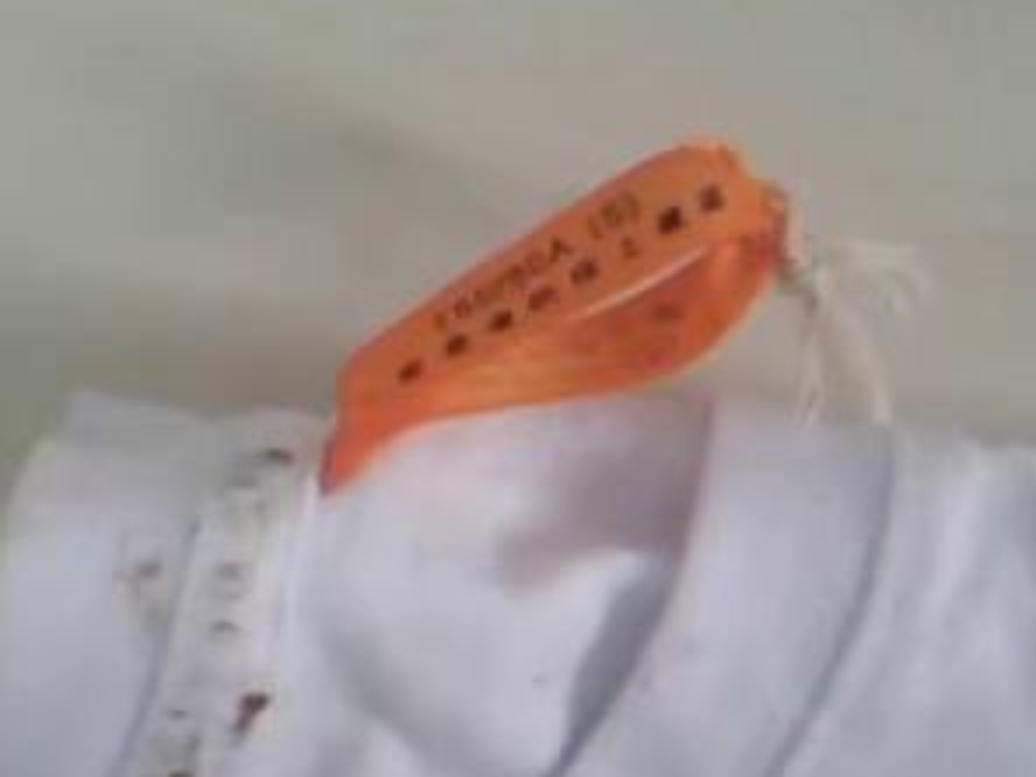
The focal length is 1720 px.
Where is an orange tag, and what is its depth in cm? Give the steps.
Pixel: (554, 295)
Edge pixels: (338, 410), (789, 211)
Apparent span = √((789 - 338)² + (410 - 211)²) = 493 px
Actual span ≈ 4.4 cm
Depth = focal length · actual span / apparent span = 1720 · 4.4 / 493 = 15.4 cm
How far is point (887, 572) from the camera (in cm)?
15.4
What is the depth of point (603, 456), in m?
0.16
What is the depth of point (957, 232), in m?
0.20
